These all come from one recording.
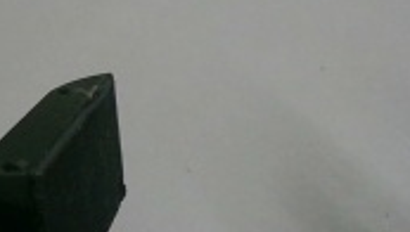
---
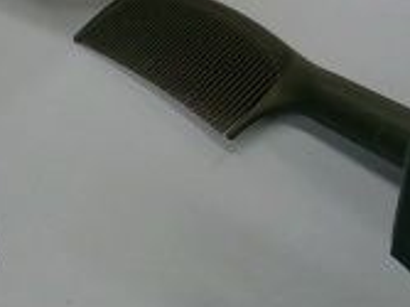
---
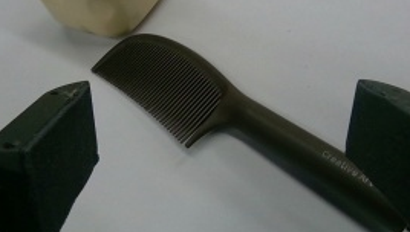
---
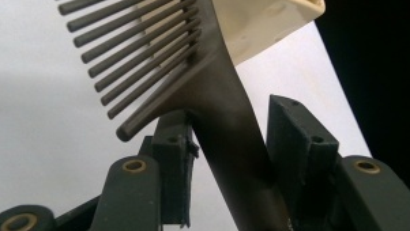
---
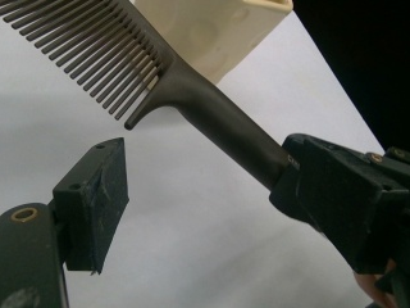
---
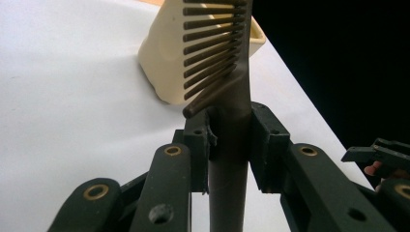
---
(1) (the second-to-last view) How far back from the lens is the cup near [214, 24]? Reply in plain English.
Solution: Around 176 millimeters.
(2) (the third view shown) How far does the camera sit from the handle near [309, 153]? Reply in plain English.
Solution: I'd say 160 millimeters.
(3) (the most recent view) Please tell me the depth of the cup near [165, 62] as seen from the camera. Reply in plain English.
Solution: 207 millimeters, roughly.
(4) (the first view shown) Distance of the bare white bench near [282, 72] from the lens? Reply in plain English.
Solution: Roughly 186 millimeters.
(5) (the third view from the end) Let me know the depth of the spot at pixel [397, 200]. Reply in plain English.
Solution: Close to 61 millimeters.
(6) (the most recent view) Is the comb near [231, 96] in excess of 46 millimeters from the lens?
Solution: Yes.
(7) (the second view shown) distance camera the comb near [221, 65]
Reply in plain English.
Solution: 224 millimeters.
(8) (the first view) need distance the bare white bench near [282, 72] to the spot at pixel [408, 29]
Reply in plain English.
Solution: It's about 49 millimeters.
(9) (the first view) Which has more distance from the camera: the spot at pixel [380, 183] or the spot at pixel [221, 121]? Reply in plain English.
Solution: The spot at pixel [221, 121], I'd say.
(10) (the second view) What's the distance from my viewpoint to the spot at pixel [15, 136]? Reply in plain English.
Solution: The spot at pixel [15, 136] sits about 224 millimeters away.
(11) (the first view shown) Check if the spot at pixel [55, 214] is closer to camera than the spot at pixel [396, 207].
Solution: Yes.
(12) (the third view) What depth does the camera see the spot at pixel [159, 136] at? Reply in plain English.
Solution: About 199 millimeters.
